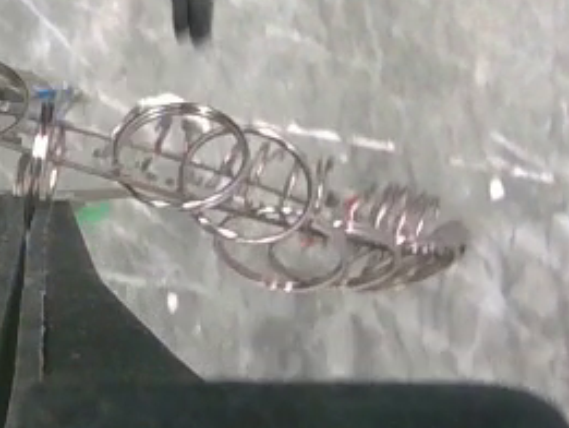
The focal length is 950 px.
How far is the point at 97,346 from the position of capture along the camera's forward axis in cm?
8.6

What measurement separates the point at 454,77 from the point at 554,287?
3.63 inches

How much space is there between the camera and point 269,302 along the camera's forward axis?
42.2 centimetres

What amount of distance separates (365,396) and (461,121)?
392 mm

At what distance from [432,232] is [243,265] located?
0.08 metres

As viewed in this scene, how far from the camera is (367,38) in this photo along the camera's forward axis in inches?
16.56

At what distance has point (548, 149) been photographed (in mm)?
416

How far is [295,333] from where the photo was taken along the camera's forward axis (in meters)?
0.42

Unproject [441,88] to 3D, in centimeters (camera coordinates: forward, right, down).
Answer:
(41.9, 6.4, -5.3)

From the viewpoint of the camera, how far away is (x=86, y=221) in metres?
0.43

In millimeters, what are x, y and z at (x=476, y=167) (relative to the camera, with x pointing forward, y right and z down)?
(418, 76, -20)

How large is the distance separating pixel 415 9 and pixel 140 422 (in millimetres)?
403

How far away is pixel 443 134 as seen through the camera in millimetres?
419

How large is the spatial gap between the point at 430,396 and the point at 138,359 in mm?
53

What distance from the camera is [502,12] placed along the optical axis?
418 mm

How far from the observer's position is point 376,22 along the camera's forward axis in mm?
421

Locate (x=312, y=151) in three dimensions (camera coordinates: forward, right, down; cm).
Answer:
(42.2, 1.1, -2.7)
